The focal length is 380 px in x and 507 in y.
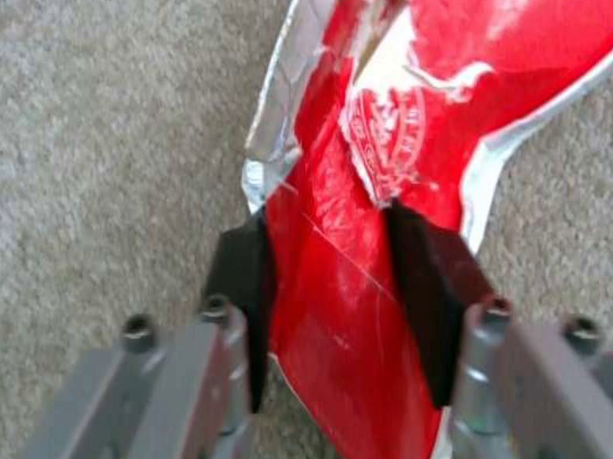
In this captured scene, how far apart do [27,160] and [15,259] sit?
2.7 cm

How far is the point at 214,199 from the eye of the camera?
13.5cm

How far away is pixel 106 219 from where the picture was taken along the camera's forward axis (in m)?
0.132

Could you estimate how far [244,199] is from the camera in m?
0.136

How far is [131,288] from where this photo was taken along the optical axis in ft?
0.419

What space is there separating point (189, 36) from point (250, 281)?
9.2 cm

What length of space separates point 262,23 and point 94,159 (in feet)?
0.243

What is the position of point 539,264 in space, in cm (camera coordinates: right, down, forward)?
(8.2, 0.9, 13.5)

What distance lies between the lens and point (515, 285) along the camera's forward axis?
133mm

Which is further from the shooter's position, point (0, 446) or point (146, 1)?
point (146, 1)

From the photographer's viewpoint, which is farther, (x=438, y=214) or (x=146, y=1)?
(x=146, y=1)

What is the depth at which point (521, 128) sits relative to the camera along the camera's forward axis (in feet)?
0.435

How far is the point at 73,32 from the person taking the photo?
0.147 meters

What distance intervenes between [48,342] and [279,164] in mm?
89

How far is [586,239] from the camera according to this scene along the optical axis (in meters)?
0.138

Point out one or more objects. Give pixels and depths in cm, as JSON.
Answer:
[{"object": "red snack packet", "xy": [360, 186], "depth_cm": 12.1}]

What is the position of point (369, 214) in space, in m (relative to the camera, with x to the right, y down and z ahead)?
(0.019, -0.003, 0.120)
